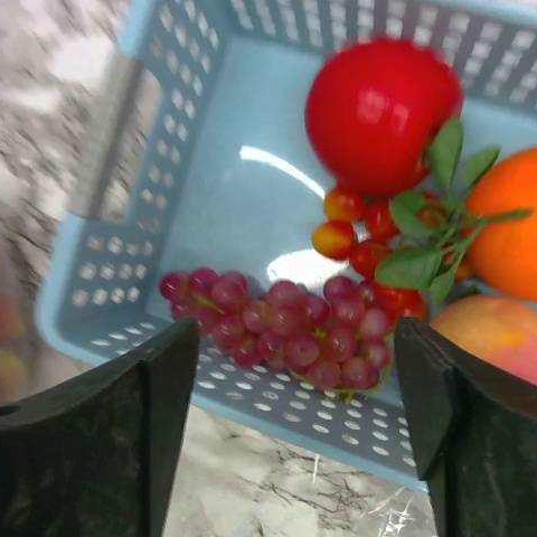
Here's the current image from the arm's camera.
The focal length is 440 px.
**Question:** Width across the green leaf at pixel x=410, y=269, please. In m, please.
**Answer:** Around 0.019m across.

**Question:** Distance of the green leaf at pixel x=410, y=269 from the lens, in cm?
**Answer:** The depth is 20.9cm.

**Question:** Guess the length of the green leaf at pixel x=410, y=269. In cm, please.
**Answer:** close to 2.8cm

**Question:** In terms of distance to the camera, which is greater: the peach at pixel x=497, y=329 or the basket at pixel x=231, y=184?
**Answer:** That would be the basket.

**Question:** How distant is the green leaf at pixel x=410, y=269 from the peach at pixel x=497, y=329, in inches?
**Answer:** About 2.0in apart.

